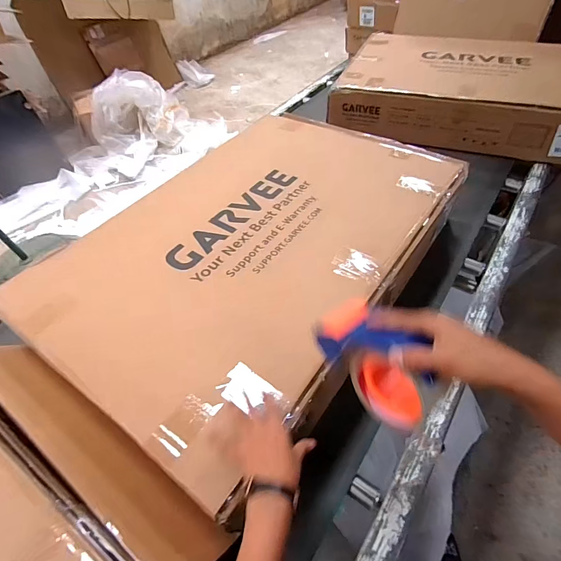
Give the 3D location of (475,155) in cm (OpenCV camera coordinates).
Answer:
(65.1, -41.4, 112.0)

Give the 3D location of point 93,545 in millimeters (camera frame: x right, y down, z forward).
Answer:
(-225, 320, 430)

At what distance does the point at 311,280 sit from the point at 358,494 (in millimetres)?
370

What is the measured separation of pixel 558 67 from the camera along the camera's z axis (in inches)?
44.50

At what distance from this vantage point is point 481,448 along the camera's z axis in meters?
1.325

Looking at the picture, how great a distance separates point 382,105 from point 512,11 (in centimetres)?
80.0

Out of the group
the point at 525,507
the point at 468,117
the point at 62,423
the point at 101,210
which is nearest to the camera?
the point at 62,423

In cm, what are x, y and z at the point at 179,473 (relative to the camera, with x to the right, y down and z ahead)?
(-13.0, 25.2, 45.9)

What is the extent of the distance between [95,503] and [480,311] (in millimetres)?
802

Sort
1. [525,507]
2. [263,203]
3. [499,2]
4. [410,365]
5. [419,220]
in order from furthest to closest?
[499,2], [525,507], [263,203], [419,220], [410,365]

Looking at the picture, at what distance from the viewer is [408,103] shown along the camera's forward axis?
1139 millimetres

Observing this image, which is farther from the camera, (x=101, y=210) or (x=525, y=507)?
(x=101, y=210)

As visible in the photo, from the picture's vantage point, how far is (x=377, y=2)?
2047 millimetres

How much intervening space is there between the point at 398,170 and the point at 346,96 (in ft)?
1.645

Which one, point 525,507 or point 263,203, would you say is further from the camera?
point 525,507

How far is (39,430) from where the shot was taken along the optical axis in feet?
1.923

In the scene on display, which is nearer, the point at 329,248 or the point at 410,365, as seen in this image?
the point at 410,365

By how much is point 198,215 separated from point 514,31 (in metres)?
1.563

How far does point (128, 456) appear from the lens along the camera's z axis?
0.602 metres

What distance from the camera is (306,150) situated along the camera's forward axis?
95.5 cm

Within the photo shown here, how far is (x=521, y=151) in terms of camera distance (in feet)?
3.498

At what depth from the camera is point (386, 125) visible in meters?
1.216

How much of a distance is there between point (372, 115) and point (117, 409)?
118.0 cm
